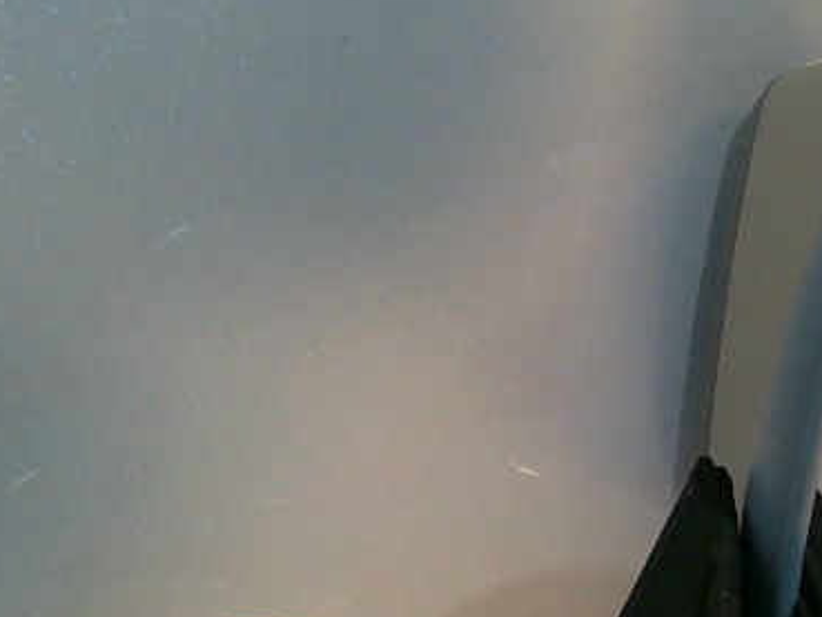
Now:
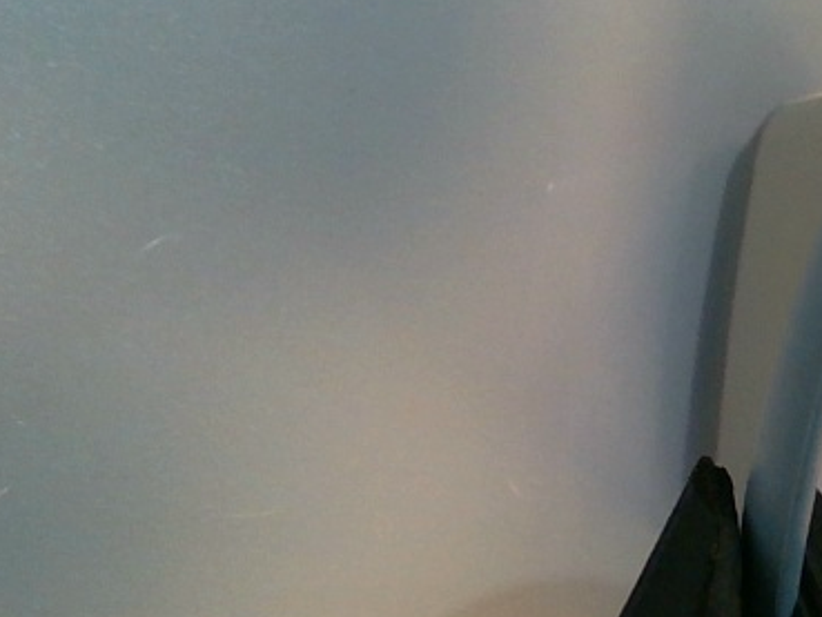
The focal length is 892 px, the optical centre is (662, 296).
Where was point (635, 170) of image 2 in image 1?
[634, 133]
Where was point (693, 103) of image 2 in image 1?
[695, 67]
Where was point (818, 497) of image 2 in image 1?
on the gripper
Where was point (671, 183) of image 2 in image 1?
[670, 148]
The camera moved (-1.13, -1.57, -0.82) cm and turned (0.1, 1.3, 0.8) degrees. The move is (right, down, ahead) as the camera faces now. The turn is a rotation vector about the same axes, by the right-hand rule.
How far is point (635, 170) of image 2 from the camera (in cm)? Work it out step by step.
Same point in image 1: (634, 133)
Lens distortion: small
Corrected for the turn = (634, 133) rotated by (-0.1, -1.3, -0.8) degrees = (611, 135)
Disparity in y = 135 - 170 = -35 px
Pixels from centre = 135 - 296 = -161 px
Depth = (focal length · move down - pixels from centre · move ahead) / disparity = (892 · (-1.57) - (-161) · (-0.82)) / (-35) = (-1400.44 - 132.02) / (-35) = -1532.46 / (-35) = 43.8 cm
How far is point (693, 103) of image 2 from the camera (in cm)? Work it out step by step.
Same point in image 1: (695, 67)
Lens distortion: small
Corrected for the turn = (695, 67) rotated by (-0.1, -1.3, -0.8) degrees = (672, 68)
Disparity in y = 68 - 103 = -35 px
Pixels from centre = 68 - 296 = -228 px
Depth = (focal length · move down - pixels from centre · move ahead) / disparity = (892 · (-1.57) - (-228) · (-0.82)) / (-35) = (-1400.44 - 186.96) / (-35) = -1587.4 / (-35) = 45.4 cm
